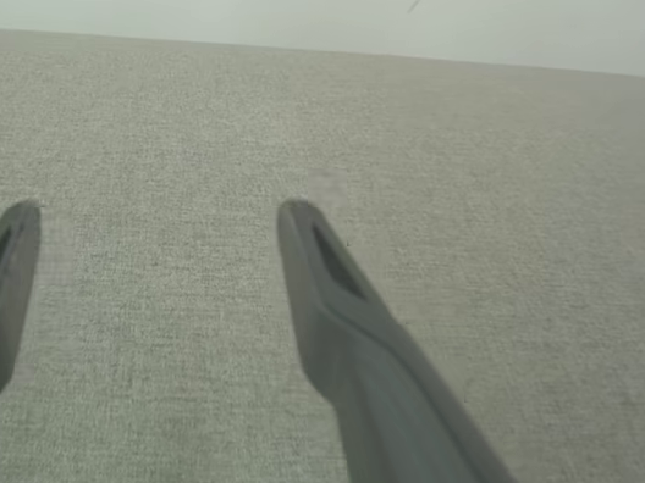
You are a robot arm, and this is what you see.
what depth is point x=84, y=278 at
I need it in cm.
Around 21 centimetres.

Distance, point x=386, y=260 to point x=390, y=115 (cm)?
Around 13 centimetres.

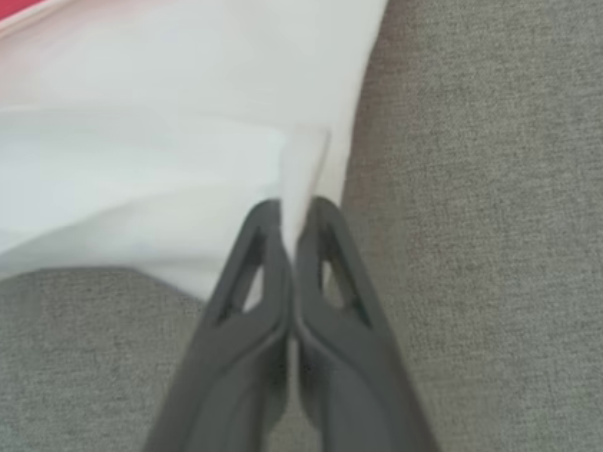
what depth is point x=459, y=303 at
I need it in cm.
Around 20 centimetres.

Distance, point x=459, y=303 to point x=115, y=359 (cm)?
Around 10 centimetres.

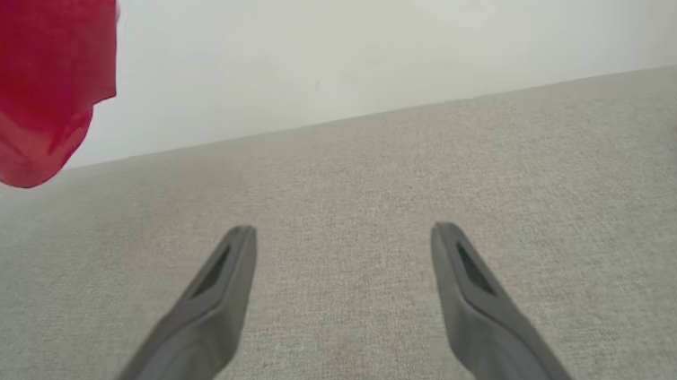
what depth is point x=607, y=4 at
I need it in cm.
Around 55 centimetres.

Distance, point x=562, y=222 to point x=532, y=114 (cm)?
Around 16 centimetres.

